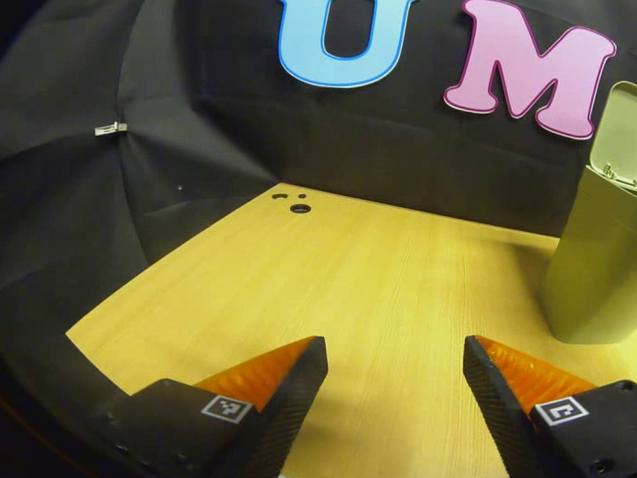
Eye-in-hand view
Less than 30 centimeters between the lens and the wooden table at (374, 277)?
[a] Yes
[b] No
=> [b]
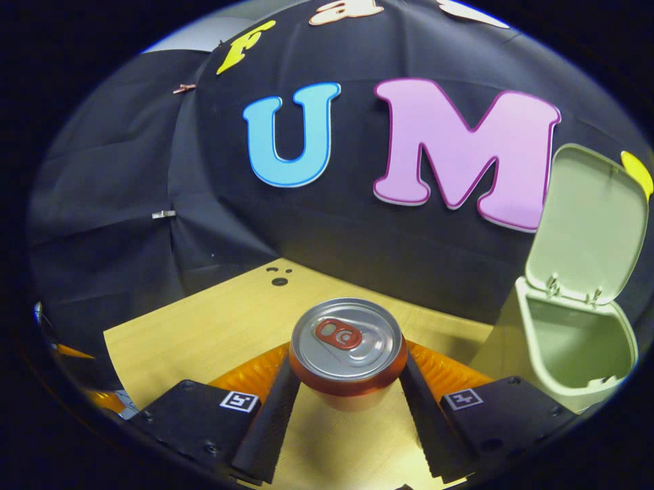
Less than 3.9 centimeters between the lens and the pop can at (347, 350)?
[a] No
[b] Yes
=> [a]
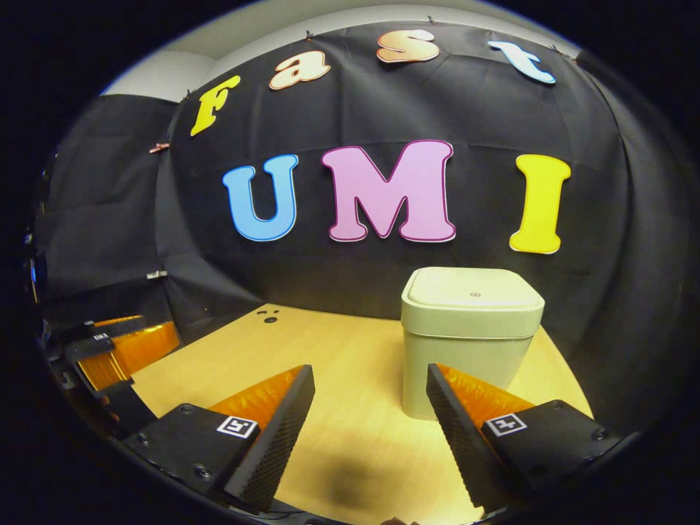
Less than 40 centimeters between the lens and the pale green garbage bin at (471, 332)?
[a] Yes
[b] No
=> [a]
